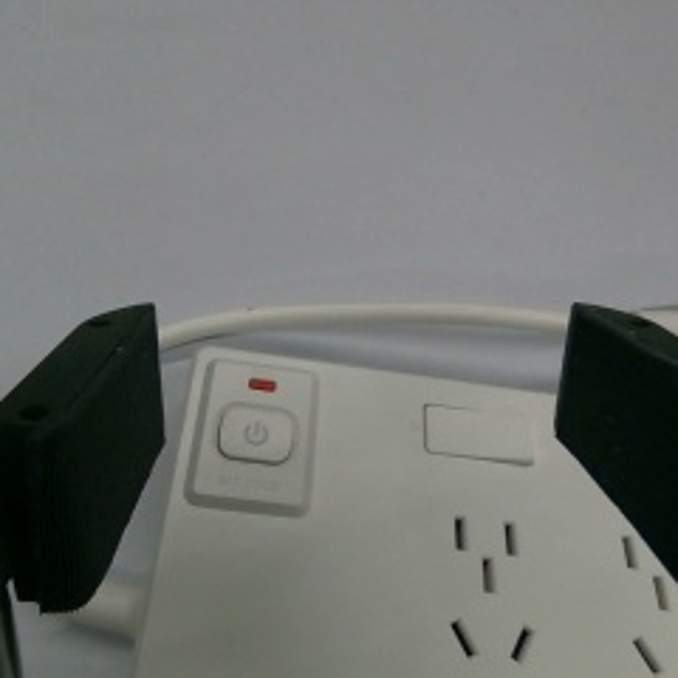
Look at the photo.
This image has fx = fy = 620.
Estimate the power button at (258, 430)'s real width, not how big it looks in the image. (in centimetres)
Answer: About 1.7 centimetres.
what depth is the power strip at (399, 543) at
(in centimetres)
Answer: About 14.4 centimetres.
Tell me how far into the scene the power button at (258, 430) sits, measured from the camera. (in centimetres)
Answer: About 15.1 centimetres.
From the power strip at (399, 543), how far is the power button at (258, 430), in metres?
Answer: About 0.043 metres.
